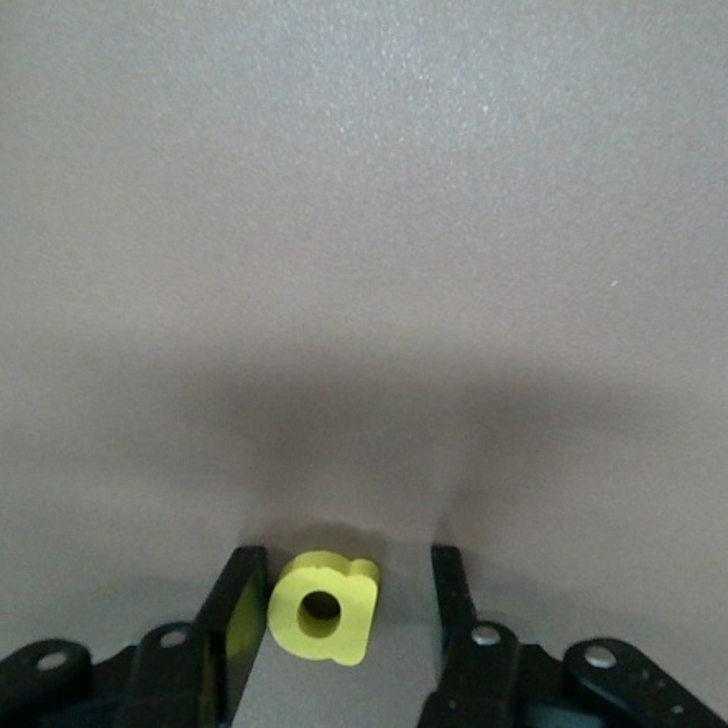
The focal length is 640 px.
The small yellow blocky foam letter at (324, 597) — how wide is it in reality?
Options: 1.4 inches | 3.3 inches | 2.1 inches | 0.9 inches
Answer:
0.9 inches
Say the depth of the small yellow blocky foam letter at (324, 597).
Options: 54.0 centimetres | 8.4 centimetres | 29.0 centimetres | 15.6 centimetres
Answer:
15.6 centimetres
